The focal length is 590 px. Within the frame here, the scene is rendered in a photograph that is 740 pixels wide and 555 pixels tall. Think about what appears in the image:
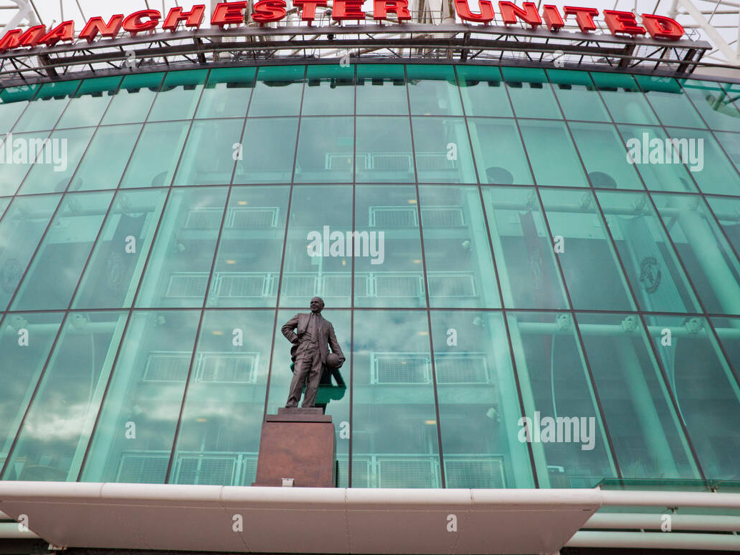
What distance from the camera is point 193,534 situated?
40.9ft

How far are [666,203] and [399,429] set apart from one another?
41.1ft

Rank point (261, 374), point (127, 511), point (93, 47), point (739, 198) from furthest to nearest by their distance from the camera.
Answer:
1. point (93, 47)
2. point (739, 198)
3. point (261, 374)
4. point (127, 511)

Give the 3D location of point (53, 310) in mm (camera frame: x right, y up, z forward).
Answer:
(-9618, -998, 17549)

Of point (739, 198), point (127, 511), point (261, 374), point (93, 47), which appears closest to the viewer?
point (127, 511)

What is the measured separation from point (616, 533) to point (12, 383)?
15.8 meters

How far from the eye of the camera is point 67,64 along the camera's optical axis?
2547 centimetres

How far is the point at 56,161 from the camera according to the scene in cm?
2206

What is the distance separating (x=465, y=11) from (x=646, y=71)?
8.05m

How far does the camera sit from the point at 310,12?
25.8 meters

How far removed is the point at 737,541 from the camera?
1313cm

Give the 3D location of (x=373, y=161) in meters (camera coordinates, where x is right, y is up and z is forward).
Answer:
(0.13, 4.21, 21.39)

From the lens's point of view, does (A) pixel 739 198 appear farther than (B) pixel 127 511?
Yes

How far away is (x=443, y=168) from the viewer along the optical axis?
2121 centimetres

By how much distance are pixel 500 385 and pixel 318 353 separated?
5022 millimetres

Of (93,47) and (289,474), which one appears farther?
(93,47)

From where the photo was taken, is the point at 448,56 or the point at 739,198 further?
the point at 448,56

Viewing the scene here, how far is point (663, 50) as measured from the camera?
25.8m

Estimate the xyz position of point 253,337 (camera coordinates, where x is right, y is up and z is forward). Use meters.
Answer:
(-3.32, -1.71, 16.75)

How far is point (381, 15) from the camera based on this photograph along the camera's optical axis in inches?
998

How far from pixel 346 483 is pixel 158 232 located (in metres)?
10.5

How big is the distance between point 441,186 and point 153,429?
12113 mm

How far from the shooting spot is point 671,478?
47.2 feet
